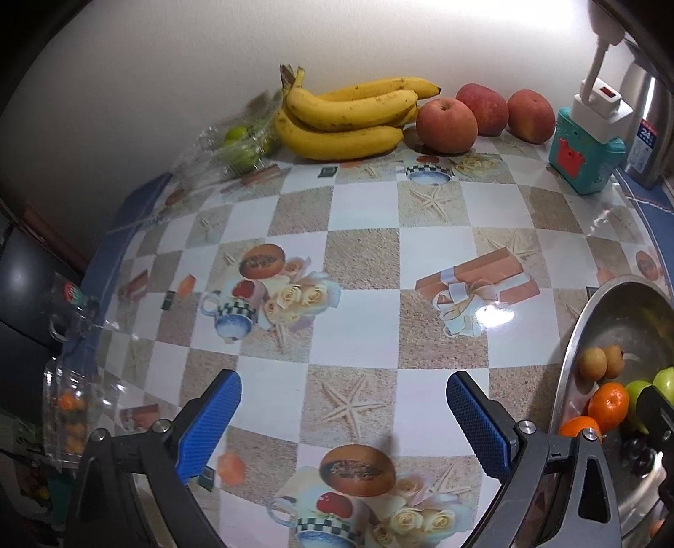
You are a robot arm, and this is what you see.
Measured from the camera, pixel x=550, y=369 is 5.5 inches away.
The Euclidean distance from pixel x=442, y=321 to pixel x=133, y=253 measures 18.1 inches.
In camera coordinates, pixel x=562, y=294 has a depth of 6.2 inches.
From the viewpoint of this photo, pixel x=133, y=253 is 13.0 inches away.
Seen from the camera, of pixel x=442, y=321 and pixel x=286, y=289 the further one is pixel x=286, y=289.
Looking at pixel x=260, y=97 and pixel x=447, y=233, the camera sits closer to pixel x=447, y=233.
